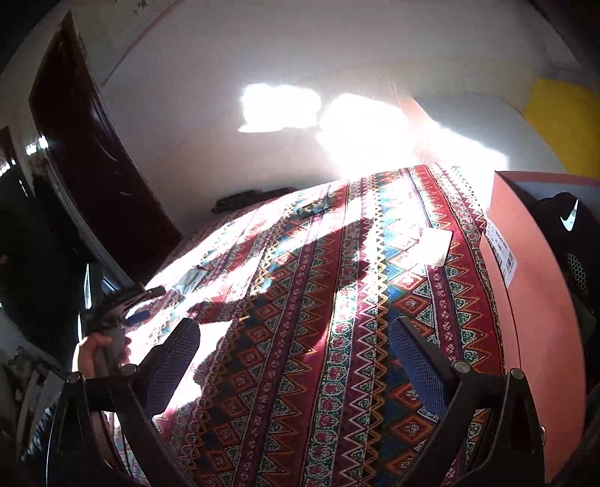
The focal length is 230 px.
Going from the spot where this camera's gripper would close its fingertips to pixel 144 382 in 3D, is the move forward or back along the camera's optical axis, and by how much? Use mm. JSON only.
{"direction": "back", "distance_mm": 72}

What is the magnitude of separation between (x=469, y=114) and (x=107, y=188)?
1907mm

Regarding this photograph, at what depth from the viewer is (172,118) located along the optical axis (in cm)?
63.1

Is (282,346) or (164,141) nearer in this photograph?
(282,346)

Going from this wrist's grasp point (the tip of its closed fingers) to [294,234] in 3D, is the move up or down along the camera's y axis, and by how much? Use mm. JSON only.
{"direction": "up", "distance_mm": 78}

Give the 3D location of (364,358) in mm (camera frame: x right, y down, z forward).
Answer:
(78, 118, 234)

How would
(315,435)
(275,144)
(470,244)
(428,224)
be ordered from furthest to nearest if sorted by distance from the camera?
(275,144) → (428,224) → (470,244) → (315,435)

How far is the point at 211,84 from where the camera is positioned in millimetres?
536

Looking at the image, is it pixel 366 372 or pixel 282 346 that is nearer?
pixel 366 372

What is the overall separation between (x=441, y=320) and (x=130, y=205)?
5.333ft

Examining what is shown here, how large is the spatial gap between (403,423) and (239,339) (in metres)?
0.255

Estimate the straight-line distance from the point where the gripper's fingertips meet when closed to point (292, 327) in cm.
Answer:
19.2

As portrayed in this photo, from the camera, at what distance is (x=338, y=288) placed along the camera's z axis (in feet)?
1.080

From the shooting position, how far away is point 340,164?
658 mm

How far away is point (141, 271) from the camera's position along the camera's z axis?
1498 mm

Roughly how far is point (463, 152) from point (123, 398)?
529mm

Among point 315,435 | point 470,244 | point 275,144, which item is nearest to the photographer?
point 315,435

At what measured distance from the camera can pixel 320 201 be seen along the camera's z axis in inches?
21.25

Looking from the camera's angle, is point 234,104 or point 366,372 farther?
point 234,104

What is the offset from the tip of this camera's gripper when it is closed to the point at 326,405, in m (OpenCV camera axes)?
(0.032, 0.126, 0.079)

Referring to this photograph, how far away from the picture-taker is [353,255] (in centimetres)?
36.7

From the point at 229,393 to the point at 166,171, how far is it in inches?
34.34

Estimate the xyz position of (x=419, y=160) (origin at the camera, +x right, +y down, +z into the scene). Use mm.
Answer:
(371, -281, 578)

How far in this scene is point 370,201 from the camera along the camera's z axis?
46.6cm

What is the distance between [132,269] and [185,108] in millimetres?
1454

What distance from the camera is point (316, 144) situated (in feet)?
2.066

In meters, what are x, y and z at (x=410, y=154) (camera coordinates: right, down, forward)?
(0.340, -0.296, 0.574)
